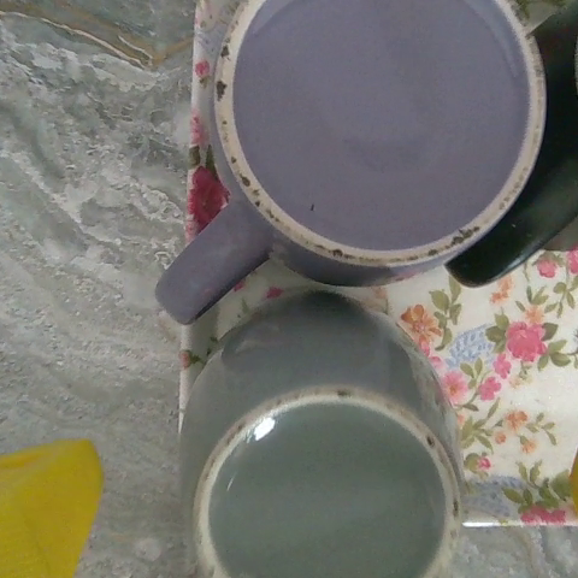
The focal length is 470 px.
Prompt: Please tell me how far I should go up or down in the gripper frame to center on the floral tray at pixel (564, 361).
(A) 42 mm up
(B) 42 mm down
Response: (B)

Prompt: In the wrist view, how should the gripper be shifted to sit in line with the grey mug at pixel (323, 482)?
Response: 2 mm to the left, 2 mm down.

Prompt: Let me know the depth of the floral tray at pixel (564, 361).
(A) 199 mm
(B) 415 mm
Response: (A)

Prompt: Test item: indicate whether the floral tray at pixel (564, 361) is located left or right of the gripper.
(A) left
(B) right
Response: (B)

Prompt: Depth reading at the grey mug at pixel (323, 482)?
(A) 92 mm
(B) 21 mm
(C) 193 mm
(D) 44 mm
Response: (A)

